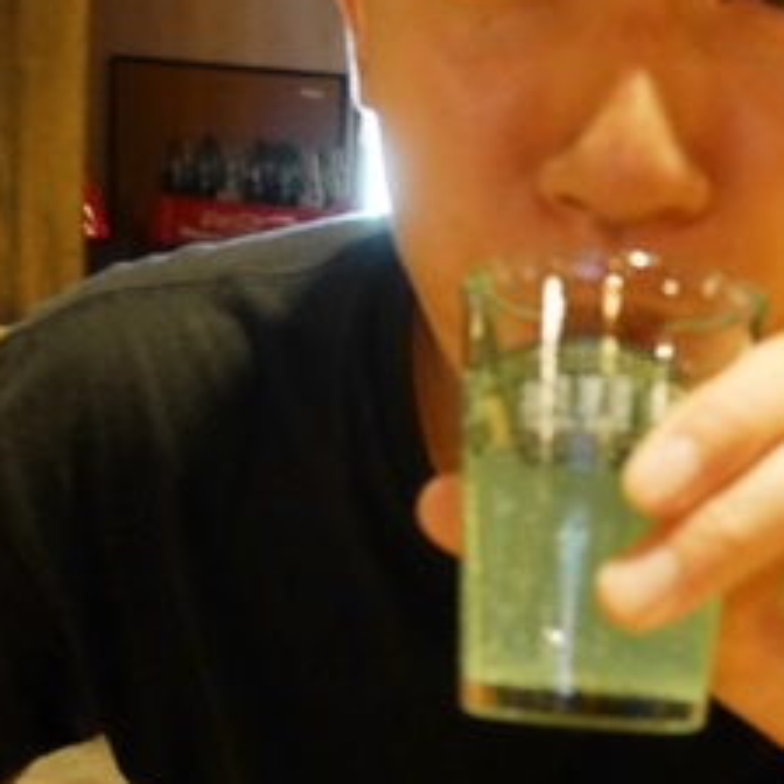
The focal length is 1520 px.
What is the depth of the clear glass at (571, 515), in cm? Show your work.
Edges: (619, 254), (589, 731)
Actual size ≈ 9.9 cm
Size in the image = √((619 − 589)² + (731 − 254)²) = 478 px
Distance from the camera = focal length × actual size ÷ size in the image = 1520 × 9.9 ÷ 478 = 31.5 cm
